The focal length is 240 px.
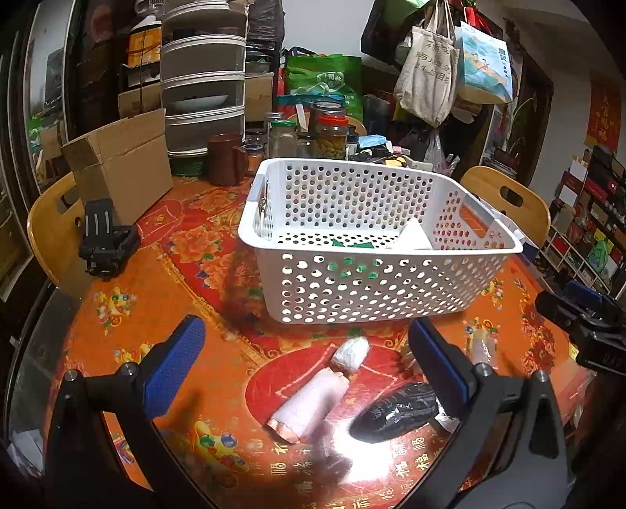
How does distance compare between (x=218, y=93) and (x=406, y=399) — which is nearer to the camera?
(x=406, y=399)

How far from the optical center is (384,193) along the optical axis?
1.191 feet

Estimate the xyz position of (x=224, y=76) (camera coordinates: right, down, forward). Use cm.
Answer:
(-19.8, -41.2, 44.7)

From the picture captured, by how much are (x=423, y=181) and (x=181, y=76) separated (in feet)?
1.869

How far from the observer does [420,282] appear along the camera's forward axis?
199 mm

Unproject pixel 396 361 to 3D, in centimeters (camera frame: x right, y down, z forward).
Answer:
(9.7, 12.3, 22.5)

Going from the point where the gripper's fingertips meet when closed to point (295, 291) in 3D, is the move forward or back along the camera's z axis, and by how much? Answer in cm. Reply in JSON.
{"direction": "forward", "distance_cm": 7.4}

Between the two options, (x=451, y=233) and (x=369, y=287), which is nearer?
(x=369, y=287)

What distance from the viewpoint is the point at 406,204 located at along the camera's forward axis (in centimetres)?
37.7

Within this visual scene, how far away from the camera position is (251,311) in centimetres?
26.9

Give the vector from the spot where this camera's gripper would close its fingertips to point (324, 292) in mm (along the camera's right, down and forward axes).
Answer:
(16, 4, 76)

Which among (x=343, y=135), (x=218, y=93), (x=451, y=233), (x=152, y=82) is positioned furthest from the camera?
(x=152, y=82)

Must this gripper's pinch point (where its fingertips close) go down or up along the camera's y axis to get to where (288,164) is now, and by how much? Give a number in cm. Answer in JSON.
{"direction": "up", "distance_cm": 15.2}

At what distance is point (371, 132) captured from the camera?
1.124 m

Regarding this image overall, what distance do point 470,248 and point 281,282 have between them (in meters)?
0.270

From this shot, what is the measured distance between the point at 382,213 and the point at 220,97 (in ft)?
1.620

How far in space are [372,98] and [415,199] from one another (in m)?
0.970

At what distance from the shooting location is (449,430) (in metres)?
0.150

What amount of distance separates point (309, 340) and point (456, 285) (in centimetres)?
16.6

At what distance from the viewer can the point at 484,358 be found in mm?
212

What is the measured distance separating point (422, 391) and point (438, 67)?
97.6 centimetres

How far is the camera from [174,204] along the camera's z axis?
17.77 inches

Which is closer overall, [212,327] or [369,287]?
[369,287]

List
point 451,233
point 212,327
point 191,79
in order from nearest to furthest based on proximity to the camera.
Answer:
point 212,327, point 451,233, point 191,79

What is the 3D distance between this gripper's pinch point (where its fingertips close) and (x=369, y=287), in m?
0.090

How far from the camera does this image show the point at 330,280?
196 mm

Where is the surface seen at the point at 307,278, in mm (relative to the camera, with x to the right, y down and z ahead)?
(1, 25, 192)
